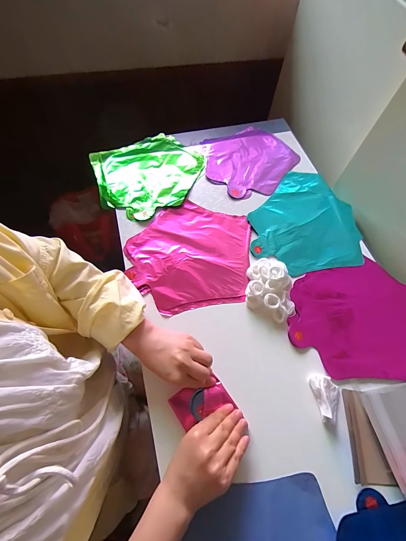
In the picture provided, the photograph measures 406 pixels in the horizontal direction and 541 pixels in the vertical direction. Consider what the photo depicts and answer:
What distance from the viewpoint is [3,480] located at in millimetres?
174

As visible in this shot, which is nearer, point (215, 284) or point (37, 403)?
point (37, 403)

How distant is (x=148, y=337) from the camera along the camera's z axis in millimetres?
365

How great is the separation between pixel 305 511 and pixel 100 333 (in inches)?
14.27

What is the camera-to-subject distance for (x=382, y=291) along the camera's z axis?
0.475m

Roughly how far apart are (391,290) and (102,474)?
0.566m

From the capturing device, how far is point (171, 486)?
0.299 metres

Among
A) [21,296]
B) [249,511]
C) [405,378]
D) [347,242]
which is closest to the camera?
[21,296]

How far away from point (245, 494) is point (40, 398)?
295 millimetres

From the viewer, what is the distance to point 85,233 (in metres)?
1.043

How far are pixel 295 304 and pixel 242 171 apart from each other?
34.8cm

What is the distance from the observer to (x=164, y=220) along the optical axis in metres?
0.522

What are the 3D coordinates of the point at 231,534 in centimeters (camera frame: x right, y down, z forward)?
(3.6, 33.3, 31.4)

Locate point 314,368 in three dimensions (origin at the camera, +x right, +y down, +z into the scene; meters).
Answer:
(0.180, 0.159, 0.402)

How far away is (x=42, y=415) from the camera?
220mm

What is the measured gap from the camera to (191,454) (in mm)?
301

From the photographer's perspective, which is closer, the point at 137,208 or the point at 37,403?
the point at 37,403

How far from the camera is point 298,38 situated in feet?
2.726

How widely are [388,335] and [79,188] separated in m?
1.208

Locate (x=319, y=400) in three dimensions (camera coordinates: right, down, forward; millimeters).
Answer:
(179, 200, 381)

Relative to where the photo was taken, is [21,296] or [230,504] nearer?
[21,296]

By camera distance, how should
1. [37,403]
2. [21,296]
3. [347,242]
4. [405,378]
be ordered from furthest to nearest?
[347,242] > [405,378] > [21,296] > [37,403]

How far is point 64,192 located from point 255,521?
125.3 centimetres
